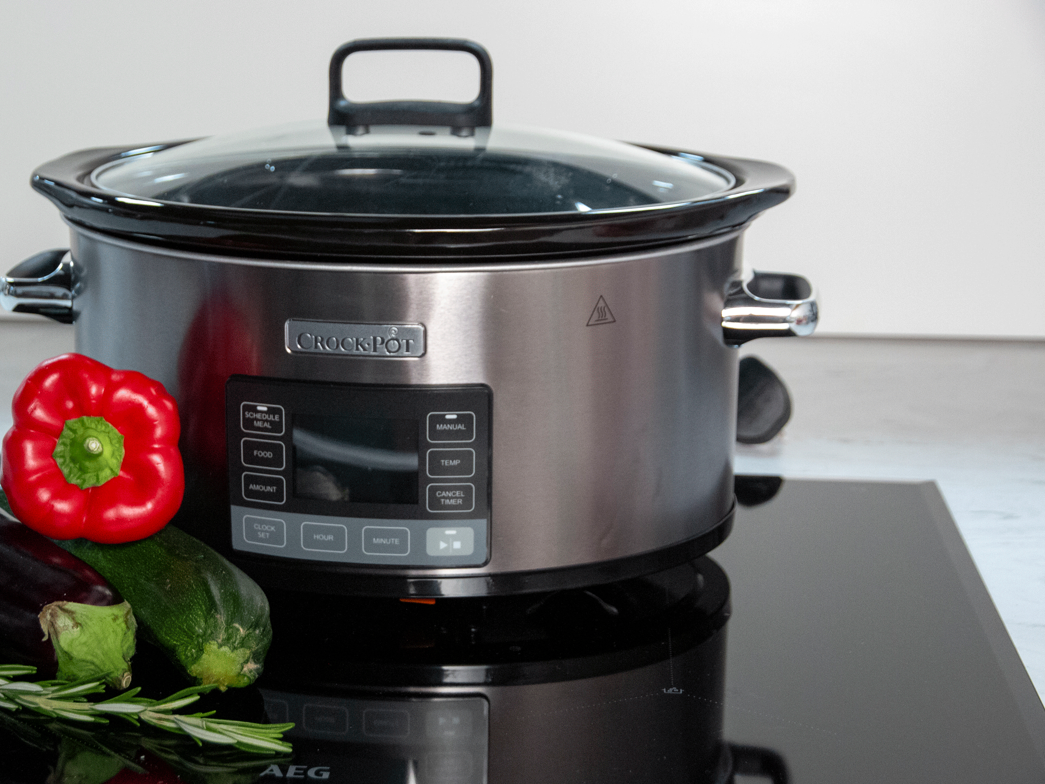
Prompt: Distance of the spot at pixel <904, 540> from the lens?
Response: 108.3cm

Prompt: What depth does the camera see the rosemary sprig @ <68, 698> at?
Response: 84.7cm

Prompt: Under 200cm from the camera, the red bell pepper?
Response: yes

